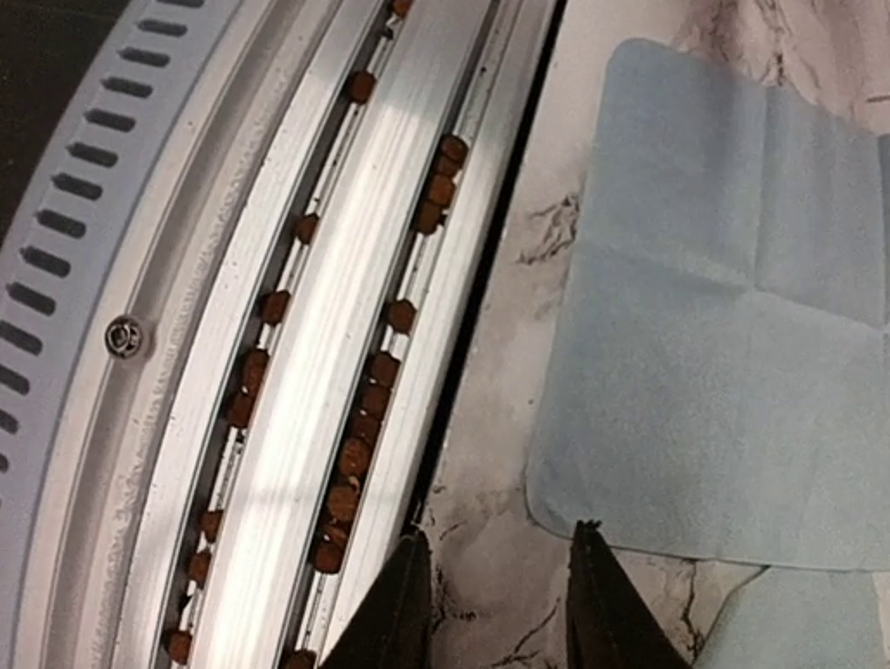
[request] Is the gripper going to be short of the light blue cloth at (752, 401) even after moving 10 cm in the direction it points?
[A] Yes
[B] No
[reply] B
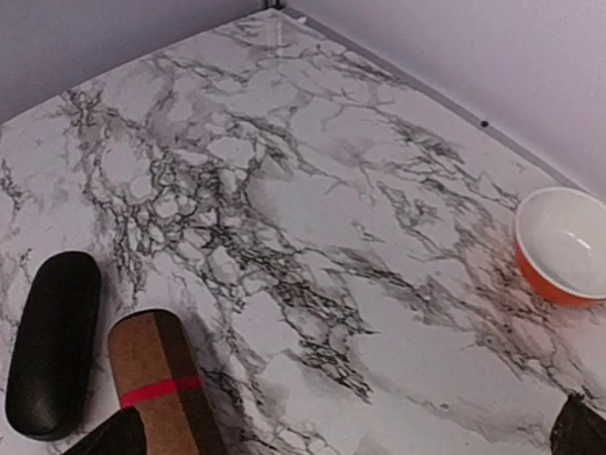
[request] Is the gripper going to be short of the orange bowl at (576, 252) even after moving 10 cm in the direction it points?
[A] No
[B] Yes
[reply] B
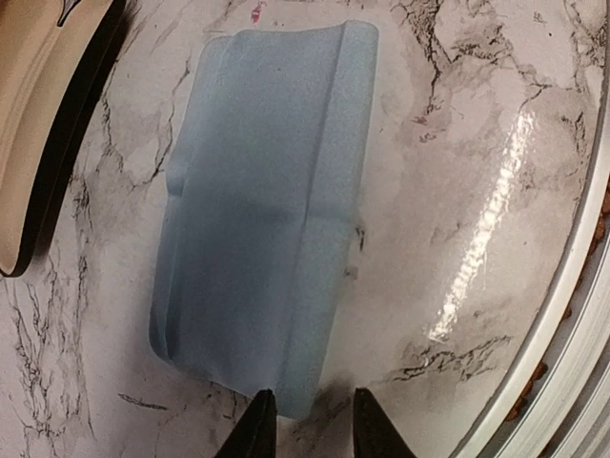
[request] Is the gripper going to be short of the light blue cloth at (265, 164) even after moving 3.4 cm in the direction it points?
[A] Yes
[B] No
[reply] A
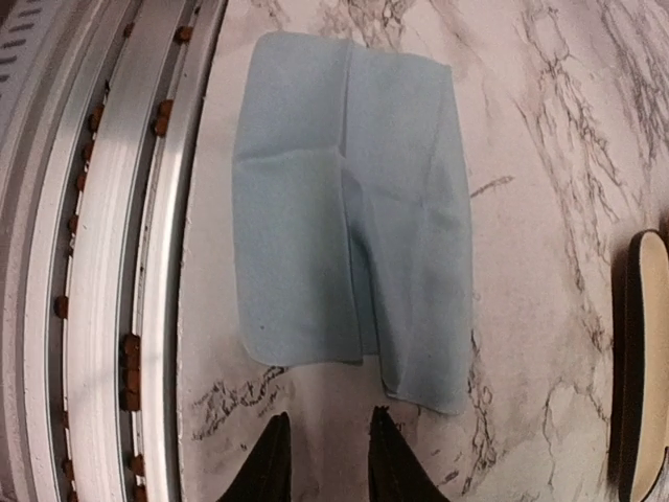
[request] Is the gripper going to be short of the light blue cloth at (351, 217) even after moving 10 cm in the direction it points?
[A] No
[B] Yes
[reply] A
